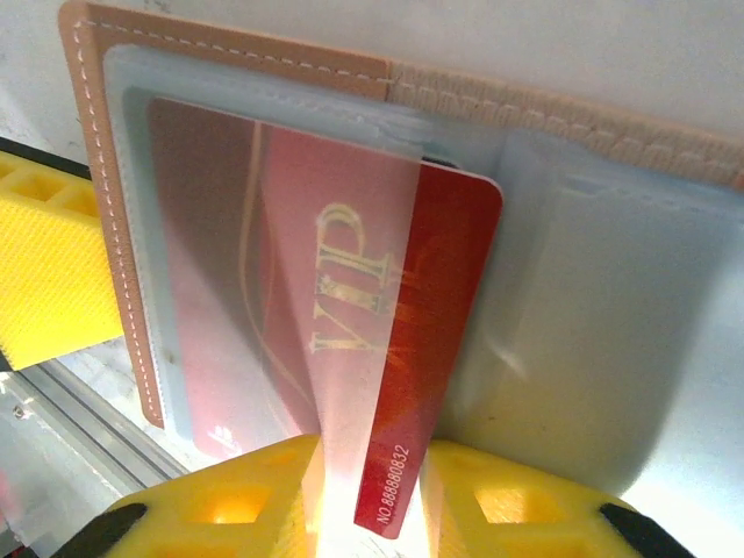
(1) What's the sideways correction so the jaws line up with the red card at x=448, y=279? A rough figure will do.
Solution: right 1 cm
(2) Based on the wrist camera, what up or down move of the end effector aligns it with the red card at x=448, y=279? A rough figure will do.
Solution: up 5 cm
